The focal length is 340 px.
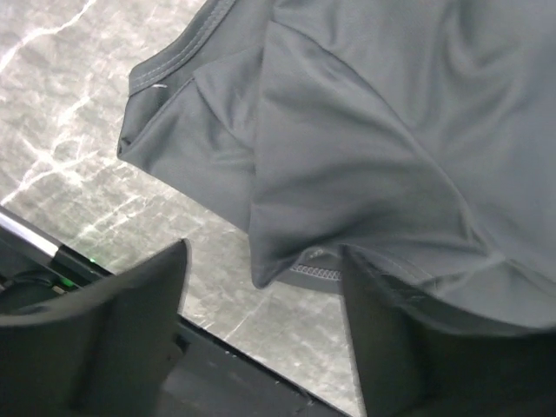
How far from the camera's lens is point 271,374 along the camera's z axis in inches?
10.49

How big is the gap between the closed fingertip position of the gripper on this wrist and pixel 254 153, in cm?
8.0

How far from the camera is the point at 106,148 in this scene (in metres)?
0.215

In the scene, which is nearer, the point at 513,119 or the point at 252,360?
the point at 513,119

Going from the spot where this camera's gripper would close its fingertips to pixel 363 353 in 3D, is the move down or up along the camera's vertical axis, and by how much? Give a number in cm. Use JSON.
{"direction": "down", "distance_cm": 2.9}

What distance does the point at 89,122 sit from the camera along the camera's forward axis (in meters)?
0.211

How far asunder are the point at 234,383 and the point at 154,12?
0.868 feet

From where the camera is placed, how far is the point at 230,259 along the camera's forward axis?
0.235 m

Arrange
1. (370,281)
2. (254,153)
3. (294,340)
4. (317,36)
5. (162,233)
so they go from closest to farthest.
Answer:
(370,281) → (317,36) → (254,153) → (162,233) → (294,340)

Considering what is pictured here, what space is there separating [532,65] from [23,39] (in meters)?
0.289

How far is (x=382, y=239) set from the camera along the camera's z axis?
221 mm

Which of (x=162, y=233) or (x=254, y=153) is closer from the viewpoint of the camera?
(x=254, y=153)

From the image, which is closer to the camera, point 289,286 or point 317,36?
point 317,36

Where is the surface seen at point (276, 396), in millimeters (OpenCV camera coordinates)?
(0, 150, 272)

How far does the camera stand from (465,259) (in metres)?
0.223

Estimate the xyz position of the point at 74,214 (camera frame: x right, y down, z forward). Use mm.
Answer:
(-139, 2, 232)

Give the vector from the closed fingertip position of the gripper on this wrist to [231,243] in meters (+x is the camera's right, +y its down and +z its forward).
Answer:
(-0.025, 0.005, 0.082)

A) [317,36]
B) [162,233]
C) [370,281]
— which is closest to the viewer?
[370,281]

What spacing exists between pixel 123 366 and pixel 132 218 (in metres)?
0.156

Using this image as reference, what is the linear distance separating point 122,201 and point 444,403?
0.710ft

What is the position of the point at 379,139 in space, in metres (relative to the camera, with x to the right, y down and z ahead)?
(0.060, -0.042, 0.199)

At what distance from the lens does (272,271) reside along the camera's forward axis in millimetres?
230

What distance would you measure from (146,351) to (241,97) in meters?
0.145

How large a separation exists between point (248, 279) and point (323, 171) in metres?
0.093

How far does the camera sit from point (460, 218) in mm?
214

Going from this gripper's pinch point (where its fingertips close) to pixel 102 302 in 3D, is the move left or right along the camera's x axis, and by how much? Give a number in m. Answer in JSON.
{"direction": "left", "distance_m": 0.036}

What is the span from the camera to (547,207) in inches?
8.17
